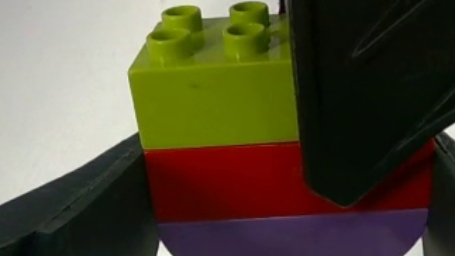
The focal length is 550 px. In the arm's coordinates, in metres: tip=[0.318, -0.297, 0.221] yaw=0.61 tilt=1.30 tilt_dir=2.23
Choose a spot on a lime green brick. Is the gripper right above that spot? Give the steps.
Lime green brick: pixel (209, 78)
Going straight down, the gripper lands at: (288, 141)
Error right in the image: about -0.007 m
Error up in the image: about 0.000 m
Image right, in the arm's axes = (cos(yaw), sin(yaw)) = (cos(0.61), sin(0.61)) = (0.820, 0.573)
Image up, in the arm's axes = (-sin(yaw), cos(yaw)) = (-0.573, 0.820)
Move = error right * image right + error up * image up = -0.007 * (0.820, 0.573) + 0.000 * (-0.573, 0.820) = (-0.006, -0.004) m
Goal = tip + move = (0.318, -0.297) + (-0.006, -0.004) = (0.312, -0.301) m
Distance to move = sqrt((-0.006)^2 + (-0.004)^2) = 0.007 m
Lined up (within 0.02 m)? 0.007 < 0.02, so yes
